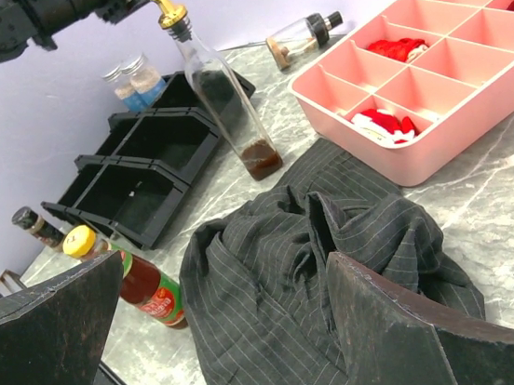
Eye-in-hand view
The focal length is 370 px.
the dark striped cloth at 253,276 separation from fingertips: 28 cm
the yellow cap at 80,240 lateral displacement relative to the gripper: 15 cm to the left
fingertip plane to the yellow cap at 80,240: 13 cm
